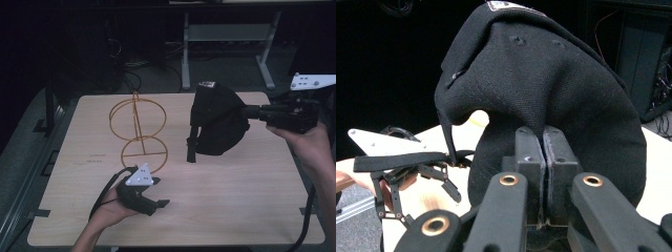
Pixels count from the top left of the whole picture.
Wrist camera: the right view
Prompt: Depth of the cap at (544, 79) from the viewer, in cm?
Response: I'd estimate 10.7 cm.

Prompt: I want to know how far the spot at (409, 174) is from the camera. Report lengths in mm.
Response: Maybe 369 mm.

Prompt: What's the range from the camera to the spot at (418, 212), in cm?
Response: Somewhere near 45.9 cm.

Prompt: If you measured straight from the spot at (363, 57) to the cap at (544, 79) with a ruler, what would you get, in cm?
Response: Somewhere around 119.4 cm.

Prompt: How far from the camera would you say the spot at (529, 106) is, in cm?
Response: Estimated at 10.2 cm.

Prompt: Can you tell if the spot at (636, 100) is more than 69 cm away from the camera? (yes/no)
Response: yes

